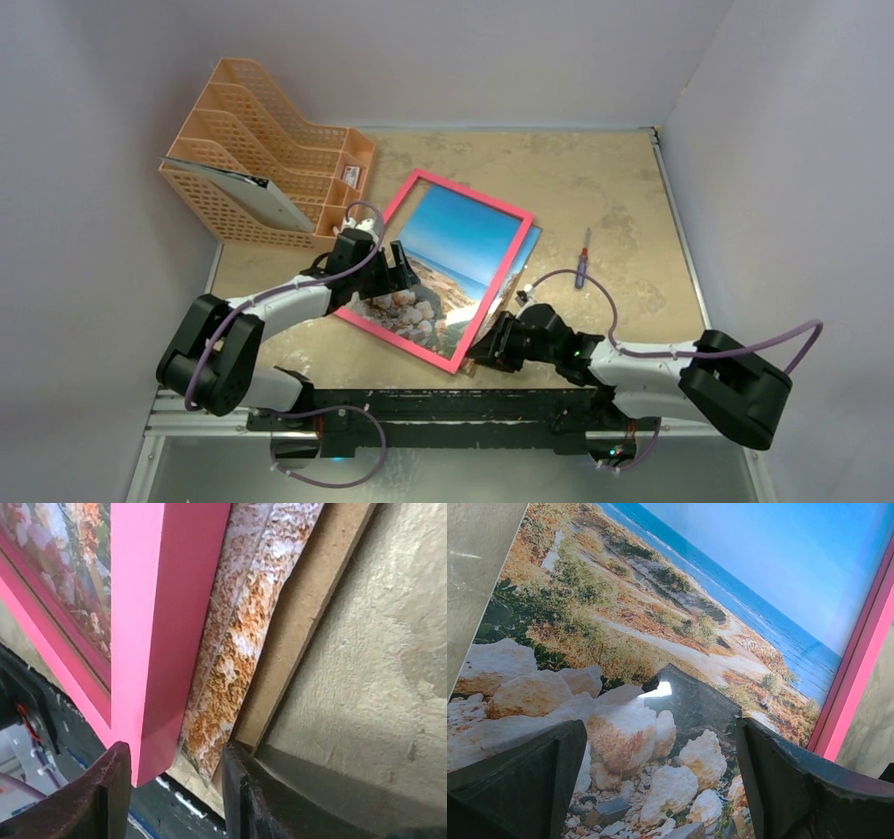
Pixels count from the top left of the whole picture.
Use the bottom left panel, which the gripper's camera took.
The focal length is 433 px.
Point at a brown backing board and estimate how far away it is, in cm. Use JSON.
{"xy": [293, 630], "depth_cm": 10.4}
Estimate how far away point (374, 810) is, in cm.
11.4
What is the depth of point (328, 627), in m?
0.099
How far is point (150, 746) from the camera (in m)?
0.167
